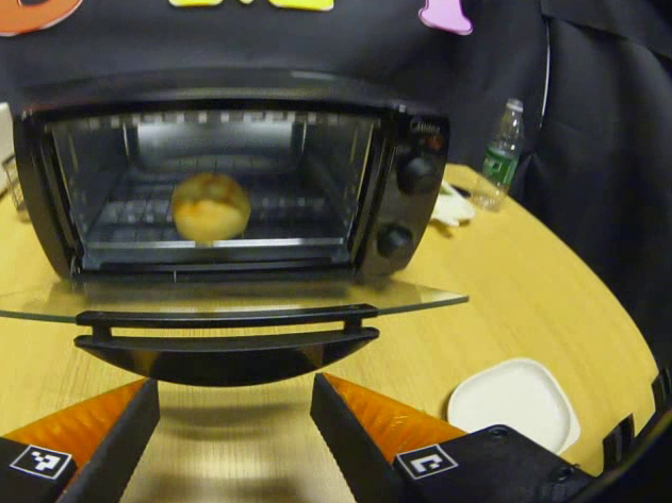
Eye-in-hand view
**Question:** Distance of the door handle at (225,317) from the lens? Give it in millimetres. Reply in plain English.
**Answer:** From the viewpoint of this photo, the door handle at (225,317) is 129 mm away.

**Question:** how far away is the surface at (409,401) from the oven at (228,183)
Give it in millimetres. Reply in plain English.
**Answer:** The actual distance between the oven at (228,183) and the surface at (409,401) is close to 233 mm.

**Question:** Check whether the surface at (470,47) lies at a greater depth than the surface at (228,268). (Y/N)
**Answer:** Y

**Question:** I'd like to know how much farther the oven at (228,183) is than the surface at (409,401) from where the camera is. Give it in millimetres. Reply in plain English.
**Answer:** The depth offset of the oven at (228,183) relative to the surface at (409,401) is 34 mm.

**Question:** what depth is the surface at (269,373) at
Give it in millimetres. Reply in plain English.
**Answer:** The z-distance from the camera to the surface at (269,373) is 126 mm.

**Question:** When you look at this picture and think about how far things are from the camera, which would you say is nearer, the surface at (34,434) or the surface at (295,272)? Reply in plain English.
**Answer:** Of the surface at (295,272) and the surface at (34,434), the one nearer the lens is the surface at (34,434).

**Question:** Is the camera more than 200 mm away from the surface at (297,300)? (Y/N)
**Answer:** Y

